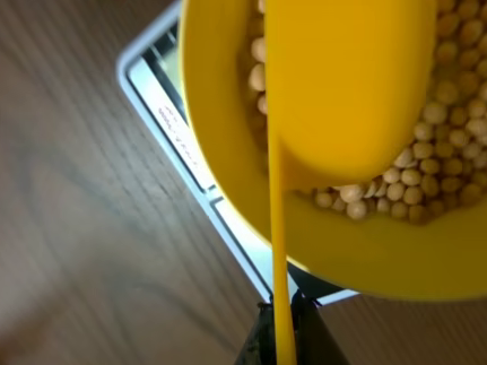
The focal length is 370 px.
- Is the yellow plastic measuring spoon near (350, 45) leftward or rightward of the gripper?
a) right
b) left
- a
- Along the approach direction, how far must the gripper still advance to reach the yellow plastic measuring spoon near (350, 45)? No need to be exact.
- 3 centimeters
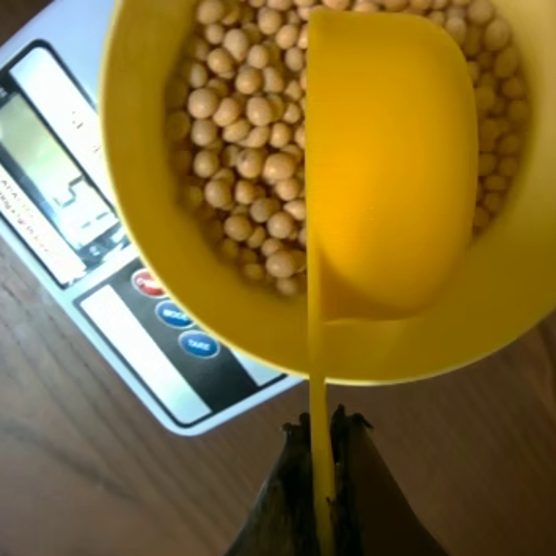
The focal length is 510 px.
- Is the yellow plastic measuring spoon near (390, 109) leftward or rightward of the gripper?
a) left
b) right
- b
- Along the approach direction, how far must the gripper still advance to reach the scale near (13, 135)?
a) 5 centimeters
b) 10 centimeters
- b
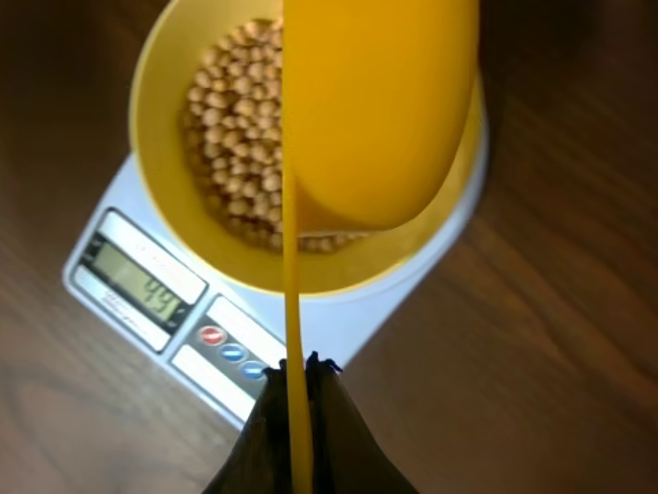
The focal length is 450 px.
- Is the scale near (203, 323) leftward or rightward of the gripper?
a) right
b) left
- b
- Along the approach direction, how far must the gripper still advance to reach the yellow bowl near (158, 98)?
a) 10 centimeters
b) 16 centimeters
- a
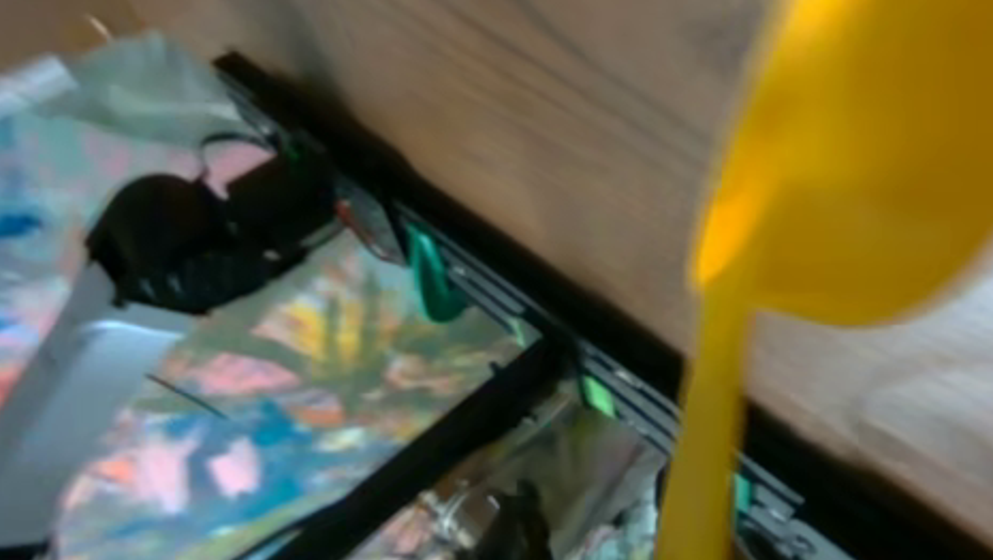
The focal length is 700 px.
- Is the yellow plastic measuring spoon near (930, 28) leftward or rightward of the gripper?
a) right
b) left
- a
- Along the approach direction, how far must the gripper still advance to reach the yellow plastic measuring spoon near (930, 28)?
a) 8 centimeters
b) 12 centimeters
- a
